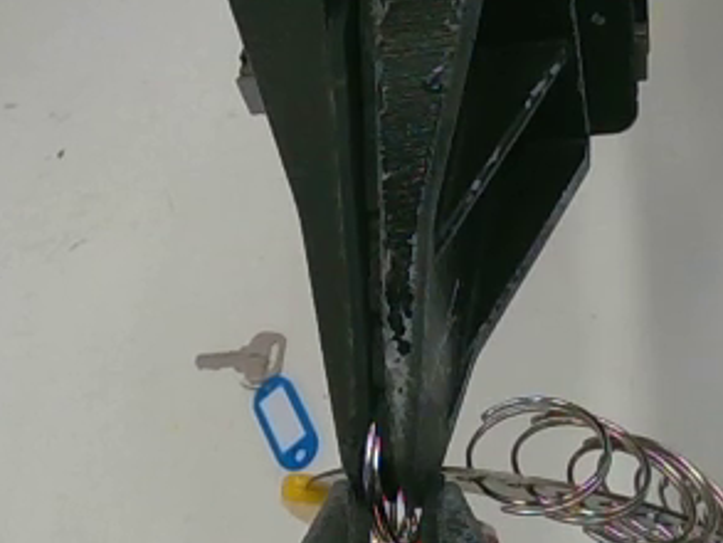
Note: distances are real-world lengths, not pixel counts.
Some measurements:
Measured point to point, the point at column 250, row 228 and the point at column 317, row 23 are 36.5 cm apart.
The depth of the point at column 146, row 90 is 58.4 cm.
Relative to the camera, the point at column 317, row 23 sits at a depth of 13.1 cm.
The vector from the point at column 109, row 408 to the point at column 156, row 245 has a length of 9.1 cm.
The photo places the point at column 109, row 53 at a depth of 62.1 cm.
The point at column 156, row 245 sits 52.4 cm from the camera.
